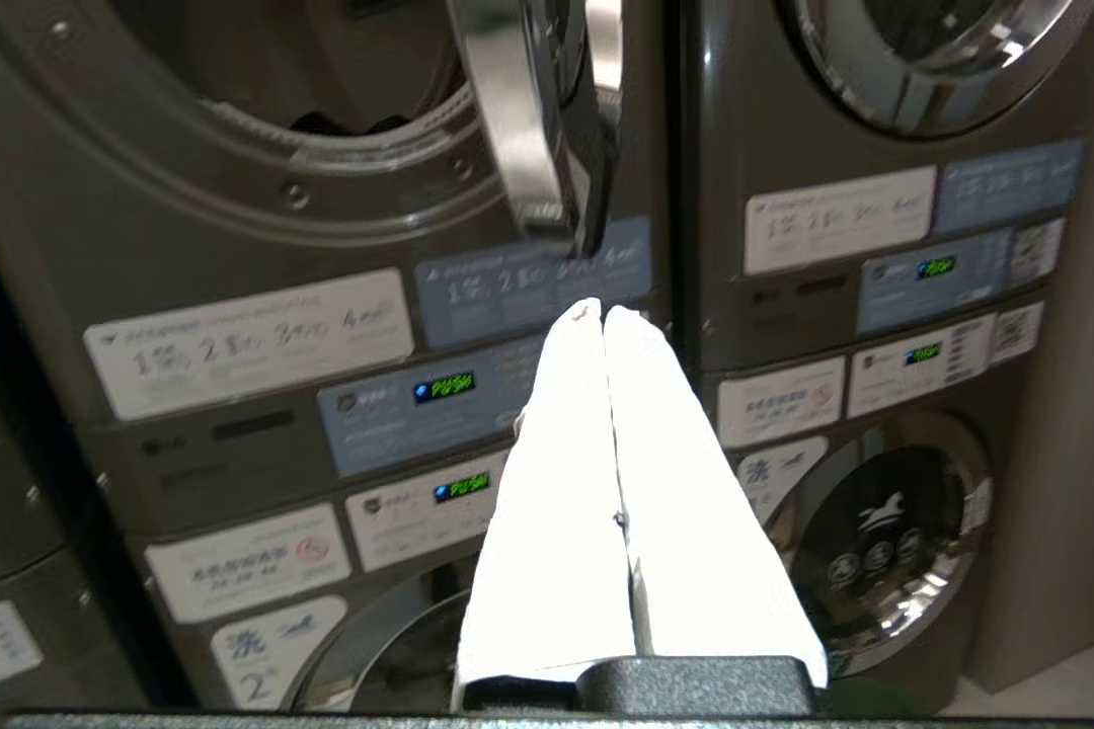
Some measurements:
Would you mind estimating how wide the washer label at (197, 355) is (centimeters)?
9.3 cm

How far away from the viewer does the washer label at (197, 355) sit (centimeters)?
62.3 cm

